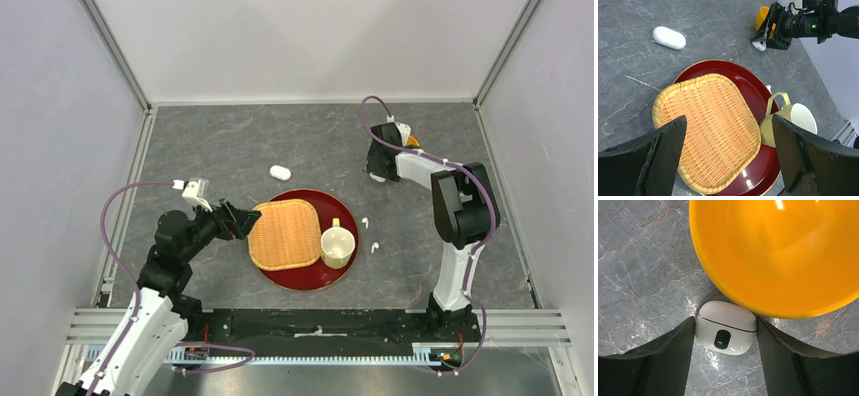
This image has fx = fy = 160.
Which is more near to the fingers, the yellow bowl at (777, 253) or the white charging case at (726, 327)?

The white charging case.

